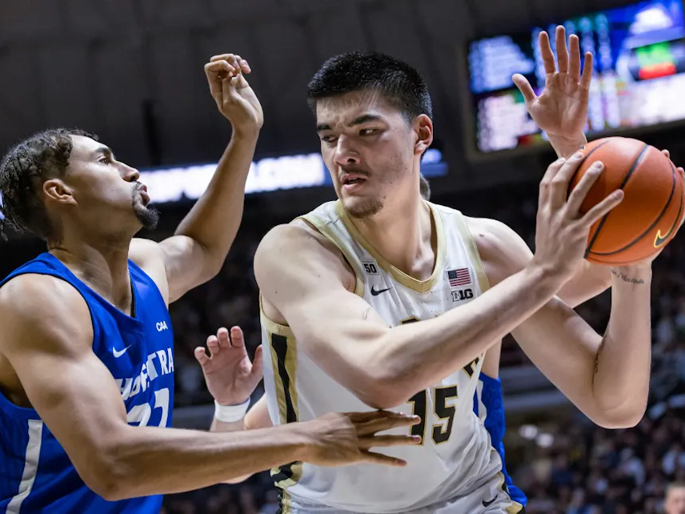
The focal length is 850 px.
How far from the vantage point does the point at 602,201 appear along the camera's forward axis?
242cm

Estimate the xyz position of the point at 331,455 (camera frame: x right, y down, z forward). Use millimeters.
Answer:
(-33, 599, 2568)

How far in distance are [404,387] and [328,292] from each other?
0.45 meters

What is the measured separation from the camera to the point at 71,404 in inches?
107

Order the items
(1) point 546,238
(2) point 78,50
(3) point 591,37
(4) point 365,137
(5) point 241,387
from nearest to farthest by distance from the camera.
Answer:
(1) point 546,238 → (4) point 365,137 → (5) point 241,387 → (3) point 591,37 → (2) point 78,50

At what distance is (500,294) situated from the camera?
2.48 metres

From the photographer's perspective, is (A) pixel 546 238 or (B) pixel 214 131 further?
(B) pixel 214 131

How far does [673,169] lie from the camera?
9.10ft

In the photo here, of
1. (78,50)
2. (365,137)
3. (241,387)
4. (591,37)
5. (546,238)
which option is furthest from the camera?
(78,50)

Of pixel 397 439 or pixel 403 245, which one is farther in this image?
pixel 403 245

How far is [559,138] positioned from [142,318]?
1.79m

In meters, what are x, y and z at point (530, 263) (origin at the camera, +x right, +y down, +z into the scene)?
(0.55, 0.02, 2.50)

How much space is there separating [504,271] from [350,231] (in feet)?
2.03

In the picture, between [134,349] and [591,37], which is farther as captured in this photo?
[591,37]

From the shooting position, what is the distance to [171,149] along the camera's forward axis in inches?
715

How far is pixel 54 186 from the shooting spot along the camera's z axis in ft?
11.2

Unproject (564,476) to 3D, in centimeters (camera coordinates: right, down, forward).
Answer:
(314, 311, 1206)

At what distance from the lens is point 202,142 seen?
1828cm

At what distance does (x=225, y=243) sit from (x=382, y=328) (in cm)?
183

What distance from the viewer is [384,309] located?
3077mm

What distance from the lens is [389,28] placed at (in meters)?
16.3

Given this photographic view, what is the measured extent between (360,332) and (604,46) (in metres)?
11.4

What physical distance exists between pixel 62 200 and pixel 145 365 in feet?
2.43
